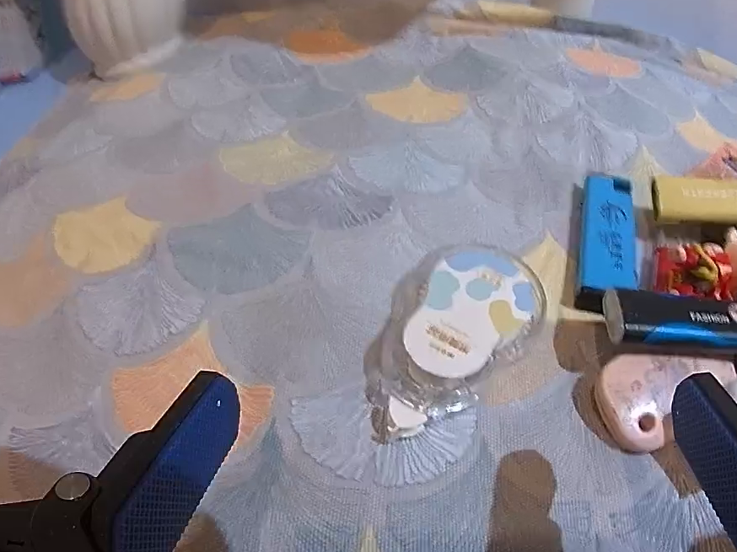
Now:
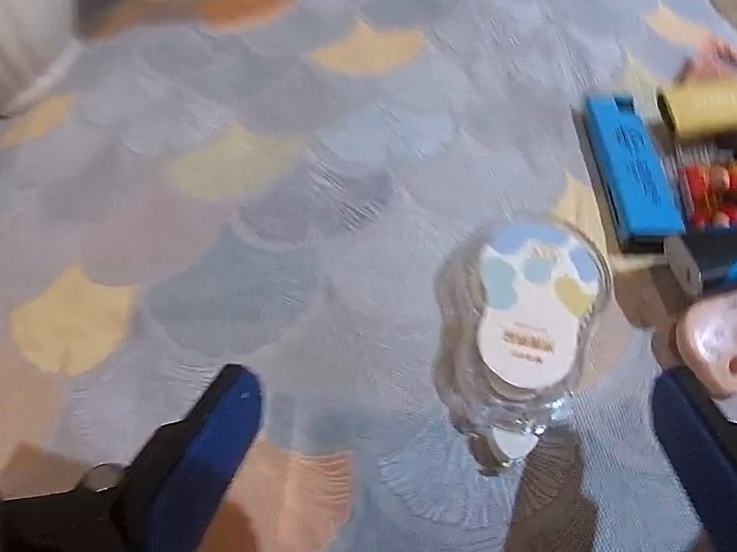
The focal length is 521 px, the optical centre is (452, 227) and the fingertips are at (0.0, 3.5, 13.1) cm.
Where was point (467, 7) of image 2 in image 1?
[511, 83]
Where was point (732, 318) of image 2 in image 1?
[654, 379]
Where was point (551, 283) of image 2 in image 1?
[488, 302]
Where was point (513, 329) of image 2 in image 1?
[438, 326]
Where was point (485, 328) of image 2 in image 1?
[414, 319]
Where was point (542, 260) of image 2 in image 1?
[487, 283]
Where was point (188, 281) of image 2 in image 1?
[203, 231]
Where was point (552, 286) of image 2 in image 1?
[488, 304]
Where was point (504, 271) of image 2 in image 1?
[450, 282]
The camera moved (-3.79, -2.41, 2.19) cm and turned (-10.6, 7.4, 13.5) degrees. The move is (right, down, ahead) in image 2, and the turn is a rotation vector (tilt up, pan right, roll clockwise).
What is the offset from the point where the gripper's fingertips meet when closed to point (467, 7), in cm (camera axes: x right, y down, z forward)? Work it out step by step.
In image 1: (511, 83)
Lens distortion: small
Corrected for the turn = (511, 83) rotated by (10.6, -7.4, -13.5) degrees = (396, -29)
Parallax in x = 396 − 467 = -71 px
Pixels from centre = 396 − 452 = -56 px
Depth = (focal length × move right − pixels from centre × move ahead) / parallax = (521 × (-3.79) − (-56) × 2.19) / (-71) = (-1974.59 − (-122.64)) / (-71) = -1851.95 / (-71) = 26.1 cm
Right of the camera ≈ 0.8 cm
Down from the camera ≈ -11.8 cm
From the fingertips = (right, down, depth) − fingertips = (0.8, -11.8, 26.1) − (0.0, 3.5, 13.1) = (0.8, -15.3, 13.0) cm
Between the fingers? no
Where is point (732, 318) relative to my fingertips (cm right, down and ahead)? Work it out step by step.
In image 1: (654, 379)
Lens distortion: too large to triangulate
Depth ≈ 14.7 cm
Right of the camera ≈ 8.9 cm
Down from the camera ≈ 2.9 cm
From the fingertips = (right, down, depth) − fingertips = (8.9, 2.9, 14.7) − (0.0, 3.5, 13.1) = (8.9, -0.6, 1.6) cm
Between the fingers? no
